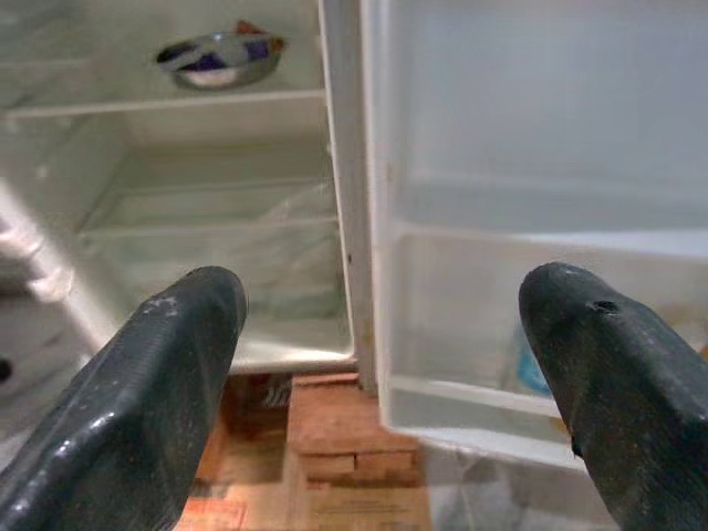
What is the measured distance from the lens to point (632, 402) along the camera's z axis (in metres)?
0.065

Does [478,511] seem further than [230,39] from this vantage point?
Yes

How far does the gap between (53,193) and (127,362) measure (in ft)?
2.191

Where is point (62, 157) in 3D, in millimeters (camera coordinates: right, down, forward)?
(-406, -153, 620)

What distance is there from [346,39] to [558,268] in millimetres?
327

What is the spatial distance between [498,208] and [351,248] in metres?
0.179

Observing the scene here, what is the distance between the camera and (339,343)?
77.3cm

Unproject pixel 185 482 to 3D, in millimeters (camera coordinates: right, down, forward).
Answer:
(-27, 35, 72)

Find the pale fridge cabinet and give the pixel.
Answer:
[199, 221]

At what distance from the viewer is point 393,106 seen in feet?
1.051

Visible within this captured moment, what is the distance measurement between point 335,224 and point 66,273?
1.244 ft

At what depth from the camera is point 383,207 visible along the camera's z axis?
1.210ft

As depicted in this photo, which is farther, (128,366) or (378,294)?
(378,294)

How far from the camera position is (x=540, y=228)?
38.0cm

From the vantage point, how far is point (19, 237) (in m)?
0.546

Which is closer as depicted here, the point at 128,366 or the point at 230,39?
the point at 128,366

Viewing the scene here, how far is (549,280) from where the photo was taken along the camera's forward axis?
95 mm

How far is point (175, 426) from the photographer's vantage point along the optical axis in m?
0.067

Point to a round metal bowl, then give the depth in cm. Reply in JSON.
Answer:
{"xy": [216, 58], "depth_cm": 53.8}
